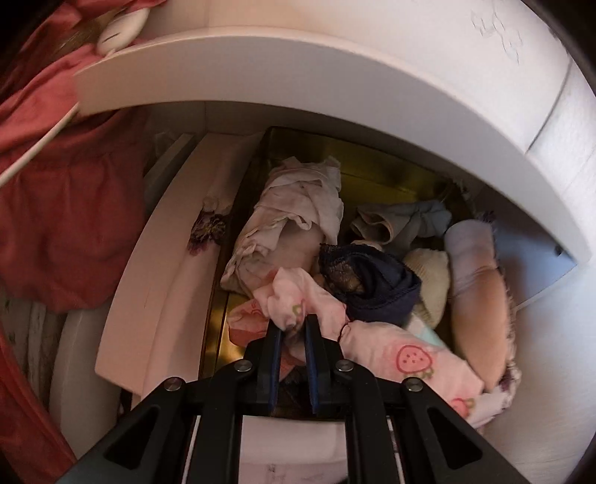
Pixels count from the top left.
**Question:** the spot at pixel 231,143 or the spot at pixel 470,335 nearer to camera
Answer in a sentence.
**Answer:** Of the spot at pixel 231,143 and the spot at pixel 470,335, the one in front from the camera's view is the spot at pixel 470,335.

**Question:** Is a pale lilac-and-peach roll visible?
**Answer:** yes

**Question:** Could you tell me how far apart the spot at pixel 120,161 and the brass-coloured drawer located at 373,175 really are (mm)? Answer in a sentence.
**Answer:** Measured point to point, the spot at pixel 120,161 and the brass-coloured drawer located at 373,175 are 304 millimeters apart.

